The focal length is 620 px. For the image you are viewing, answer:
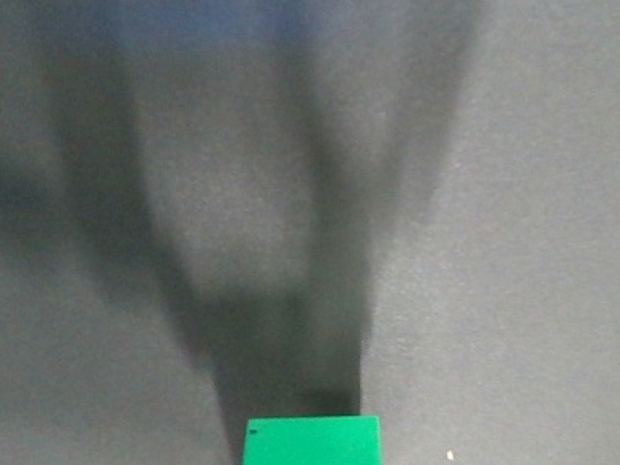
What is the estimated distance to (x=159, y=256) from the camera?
155mm

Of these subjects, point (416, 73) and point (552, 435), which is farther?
point (552, 435)

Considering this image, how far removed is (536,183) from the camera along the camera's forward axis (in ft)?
0.48

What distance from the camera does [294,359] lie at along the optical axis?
6.88 inches

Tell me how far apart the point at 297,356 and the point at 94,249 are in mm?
61

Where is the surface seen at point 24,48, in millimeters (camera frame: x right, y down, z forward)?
(-56, -36, 129)

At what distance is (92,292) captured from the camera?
16.1cm

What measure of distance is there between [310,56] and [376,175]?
0.101 feet

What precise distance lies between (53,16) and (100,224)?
0.05m

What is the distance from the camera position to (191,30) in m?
0.13

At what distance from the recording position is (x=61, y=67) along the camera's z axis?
131 mm

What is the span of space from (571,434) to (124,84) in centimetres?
17.2

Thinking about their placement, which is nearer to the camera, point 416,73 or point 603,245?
point 416,73

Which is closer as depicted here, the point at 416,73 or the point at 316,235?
the point at 416,73

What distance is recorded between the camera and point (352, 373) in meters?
0.18

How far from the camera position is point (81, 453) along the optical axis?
19.4cm

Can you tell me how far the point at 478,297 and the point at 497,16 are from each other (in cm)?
7.2

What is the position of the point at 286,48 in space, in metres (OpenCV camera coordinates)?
(-0.005, -0.037, 0.129)

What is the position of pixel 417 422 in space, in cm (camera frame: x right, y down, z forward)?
(3.5, 6.1, 19.0)

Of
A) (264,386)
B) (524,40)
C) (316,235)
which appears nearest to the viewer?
(524,40)

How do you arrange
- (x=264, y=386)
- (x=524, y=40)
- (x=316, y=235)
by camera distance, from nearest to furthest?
(x=524, y=40) → (x=316, y=235) → (x=264, y=386)

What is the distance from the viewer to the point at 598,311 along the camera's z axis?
0.549ft

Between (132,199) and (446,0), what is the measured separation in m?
0.08
